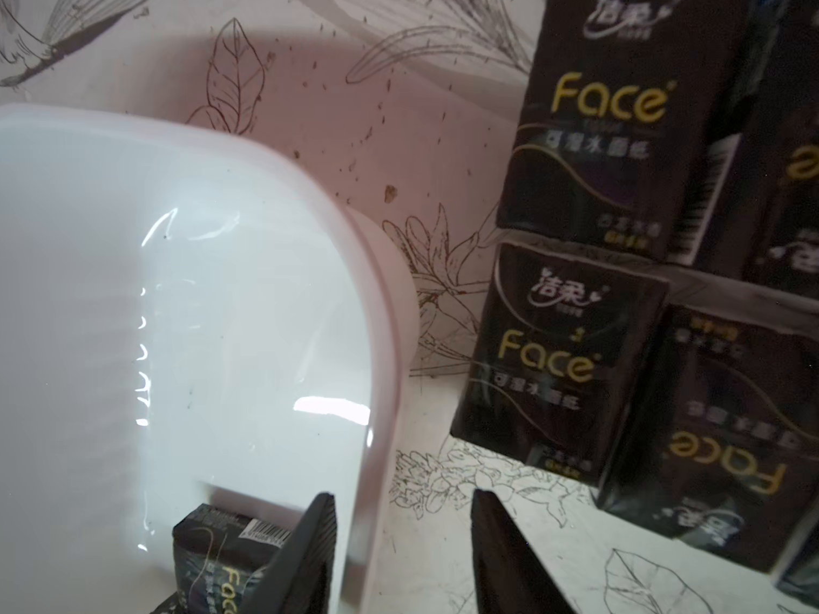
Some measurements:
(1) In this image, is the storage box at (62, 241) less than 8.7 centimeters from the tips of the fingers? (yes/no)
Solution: no
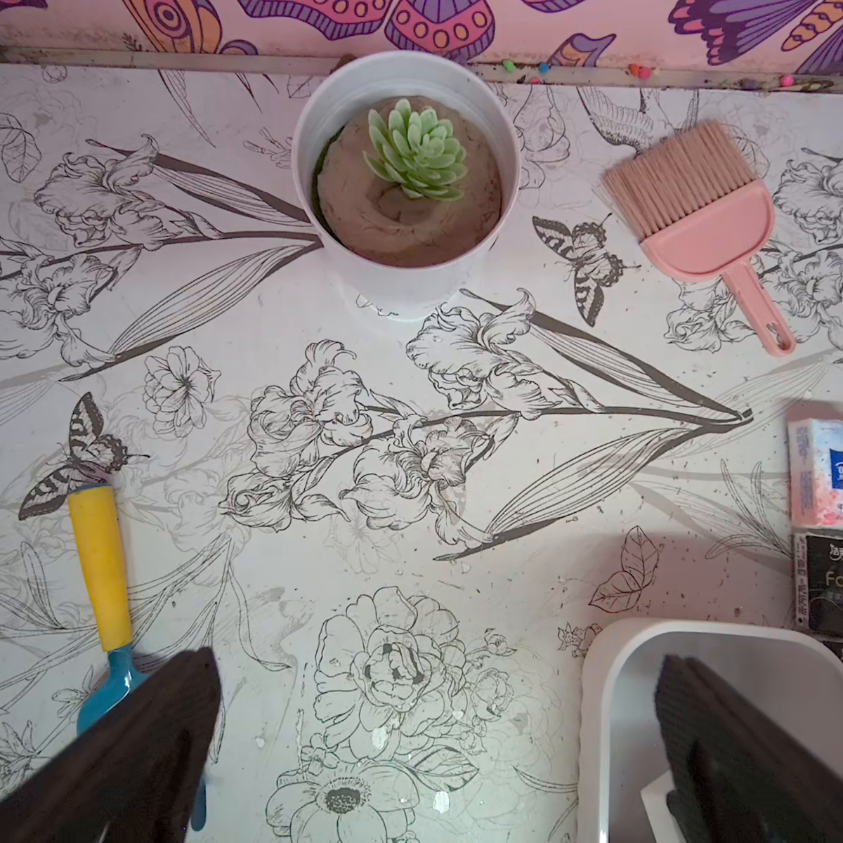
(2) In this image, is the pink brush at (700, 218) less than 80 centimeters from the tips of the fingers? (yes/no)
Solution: yes
